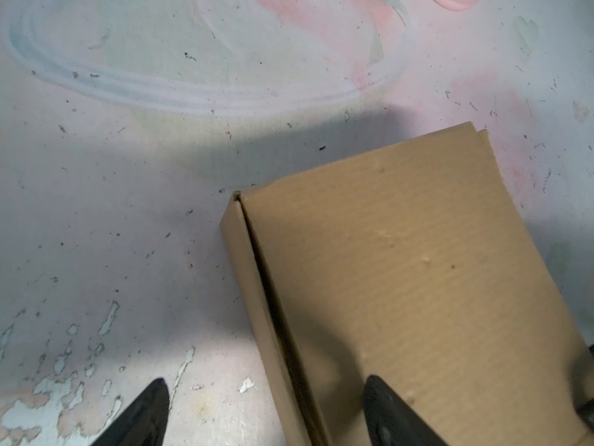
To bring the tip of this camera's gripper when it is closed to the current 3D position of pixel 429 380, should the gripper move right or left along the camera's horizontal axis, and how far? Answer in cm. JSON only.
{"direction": "right", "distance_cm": 6.9}

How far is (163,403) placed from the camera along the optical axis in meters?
0.078

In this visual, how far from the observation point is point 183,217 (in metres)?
0.140

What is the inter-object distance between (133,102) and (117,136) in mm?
22

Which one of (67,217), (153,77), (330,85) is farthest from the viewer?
(330,85)

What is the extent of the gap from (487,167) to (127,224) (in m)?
0.205

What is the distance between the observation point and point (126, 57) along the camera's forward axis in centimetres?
14.3

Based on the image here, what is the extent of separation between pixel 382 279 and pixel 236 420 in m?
0.111

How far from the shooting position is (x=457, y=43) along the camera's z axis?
0.266 meters

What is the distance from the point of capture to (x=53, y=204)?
11.5cm

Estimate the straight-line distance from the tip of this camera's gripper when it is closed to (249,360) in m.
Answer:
0.058

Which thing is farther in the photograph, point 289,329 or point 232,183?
point 232,183

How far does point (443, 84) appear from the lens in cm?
25.1

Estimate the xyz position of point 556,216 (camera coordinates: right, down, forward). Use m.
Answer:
(0.254, -0.005, 0.289)

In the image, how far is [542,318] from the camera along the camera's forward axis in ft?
0.473

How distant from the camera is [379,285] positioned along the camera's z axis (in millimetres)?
114

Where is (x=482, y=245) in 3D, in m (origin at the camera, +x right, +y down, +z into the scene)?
(0.094, 0.012, 0.143)

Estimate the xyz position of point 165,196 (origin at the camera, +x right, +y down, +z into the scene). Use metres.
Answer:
(-0.078, -0.014, 0.138)

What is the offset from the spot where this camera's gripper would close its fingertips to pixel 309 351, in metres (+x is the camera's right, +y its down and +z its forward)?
(0.018, -0.012, 0.006)

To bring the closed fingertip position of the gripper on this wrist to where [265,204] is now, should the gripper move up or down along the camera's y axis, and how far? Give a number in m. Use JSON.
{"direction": "up", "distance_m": 0.065}

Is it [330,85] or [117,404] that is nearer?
[117,404]

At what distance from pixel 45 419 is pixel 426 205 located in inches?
8.34

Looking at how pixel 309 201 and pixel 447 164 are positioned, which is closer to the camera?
pixel 309 201

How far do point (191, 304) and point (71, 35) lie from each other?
15.7 cm

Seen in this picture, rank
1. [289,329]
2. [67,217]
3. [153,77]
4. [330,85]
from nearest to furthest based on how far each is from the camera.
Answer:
[289,329]
[67,217]
[153,77]
[330,85]

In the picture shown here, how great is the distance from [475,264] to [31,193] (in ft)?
0.748

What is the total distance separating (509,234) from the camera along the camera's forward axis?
0.152 meters
